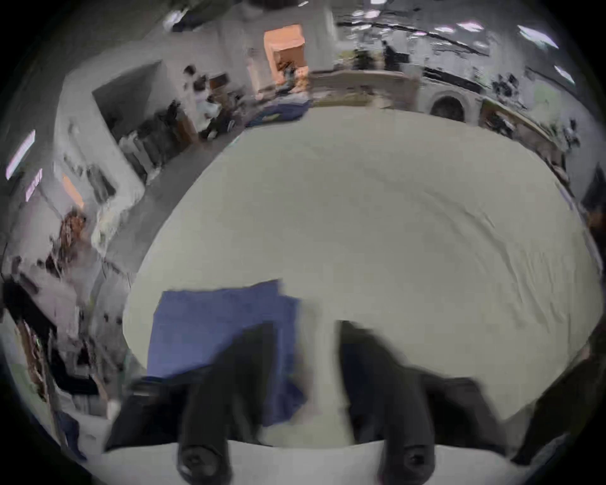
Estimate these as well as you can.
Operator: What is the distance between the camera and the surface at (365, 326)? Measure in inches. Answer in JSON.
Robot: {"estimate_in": 7.4}
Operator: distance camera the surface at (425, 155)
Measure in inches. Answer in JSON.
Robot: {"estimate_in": 14.4}
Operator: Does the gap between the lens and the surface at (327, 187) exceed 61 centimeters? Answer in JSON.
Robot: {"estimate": false}
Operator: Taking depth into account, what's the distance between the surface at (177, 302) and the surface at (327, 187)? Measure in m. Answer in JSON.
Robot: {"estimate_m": 0.334}
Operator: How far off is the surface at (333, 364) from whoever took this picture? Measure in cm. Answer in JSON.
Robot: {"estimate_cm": 16.9}
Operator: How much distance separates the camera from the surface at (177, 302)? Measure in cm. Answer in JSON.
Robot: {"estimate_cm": 22.9}
